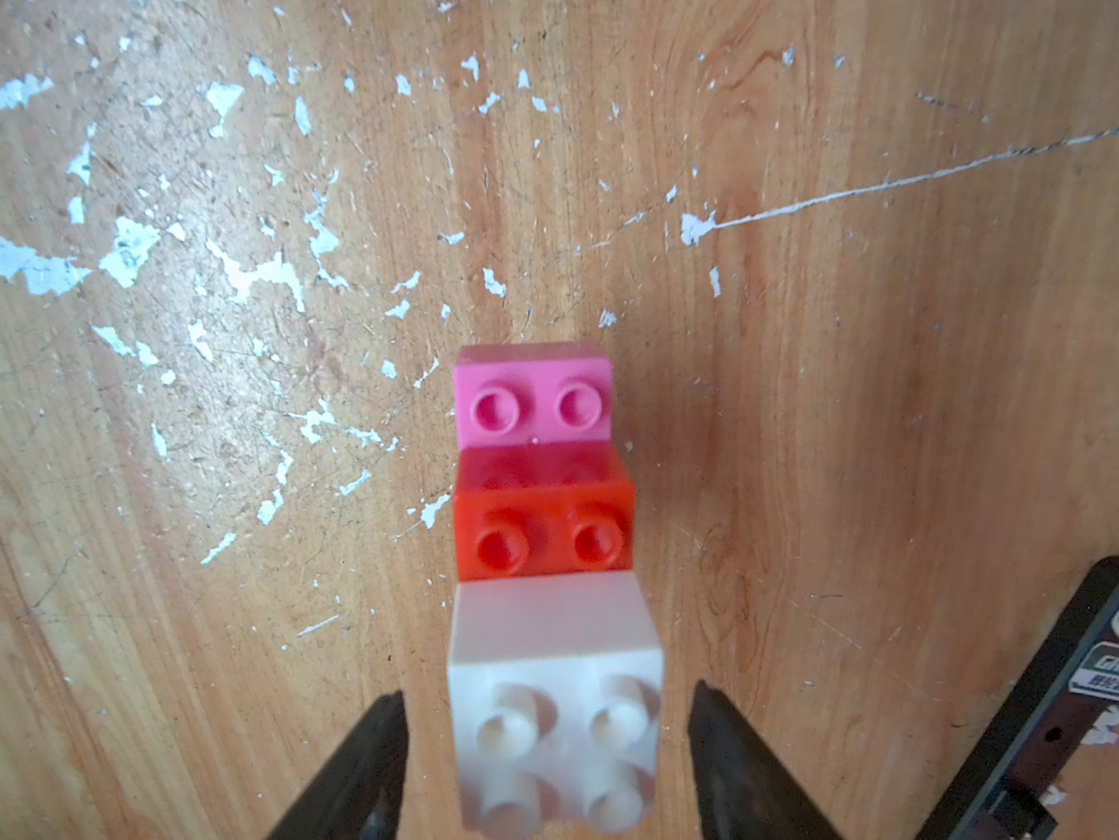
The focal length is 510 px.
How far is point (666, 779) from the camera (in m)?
0.275
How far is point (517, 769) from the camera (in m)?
0.077
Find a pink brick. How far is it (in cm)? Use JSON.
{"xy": [535, 395], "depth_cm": 10.2}
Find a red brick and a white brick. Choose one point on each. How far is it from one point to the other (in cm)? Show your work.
Red brick: at (547, 529), depth ≈ 9.0 cm
White brick: at (554, 697), depth ≈ 7.6 cm
Offset in the image plane ≈ 2.1 cm
Depth offset = 9.0 − 7.6 = 1.4 cm
Distance = √(offset in the image plane² + depth offset²) = √(2.1² + 1.4²) = 2.5 cm
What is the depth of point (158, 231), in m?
0.173
